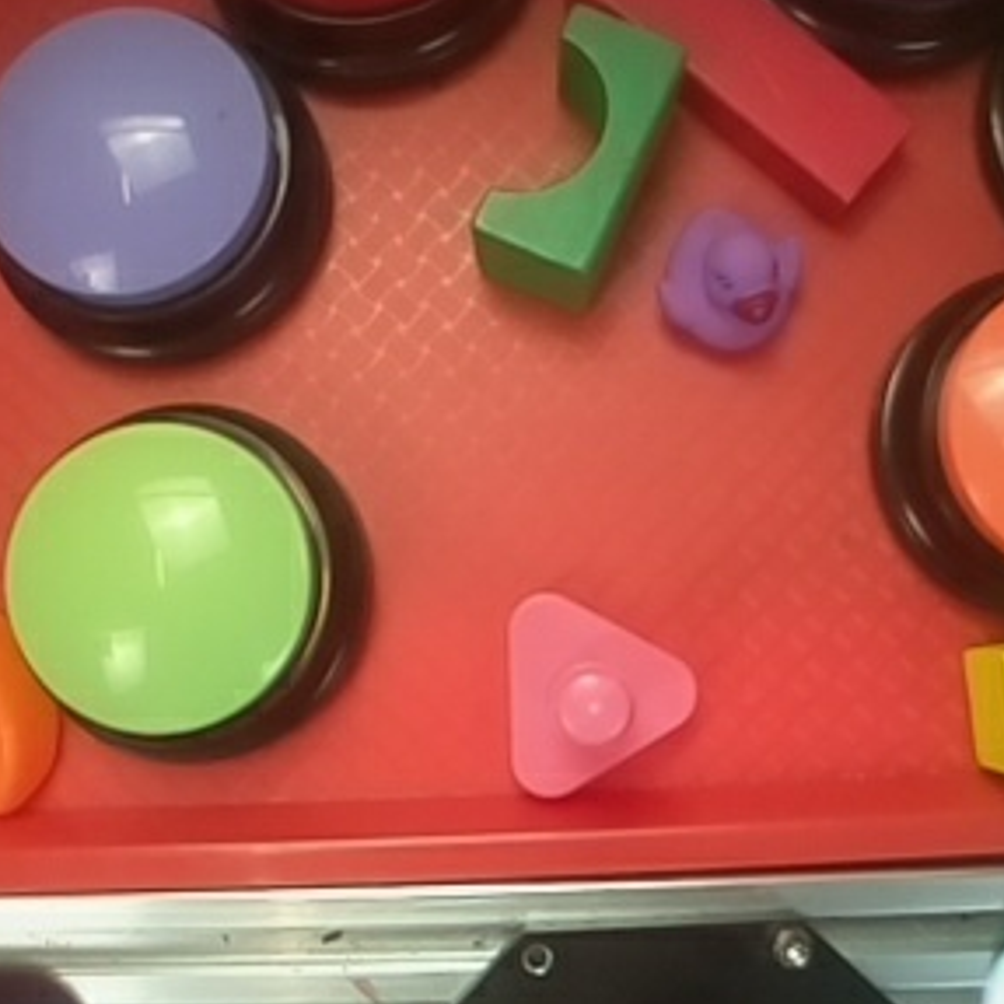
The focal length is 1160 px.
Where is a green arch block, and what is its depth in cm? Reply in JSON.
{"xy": [624, 159], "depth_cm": 27.4}
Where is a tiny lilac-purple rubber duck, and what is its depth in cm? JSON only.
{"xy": [729, 281], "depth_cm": 27.9}
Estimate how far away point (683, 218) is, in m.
0.298
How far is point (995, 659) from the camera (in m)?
0.280
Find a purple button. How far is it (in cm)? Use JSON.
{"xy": [141, 159], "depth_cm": 27.3}
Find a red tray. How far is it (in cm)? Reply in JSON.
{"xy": [456, 781], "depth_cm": 29.9}
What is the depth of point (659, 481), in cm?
29.8
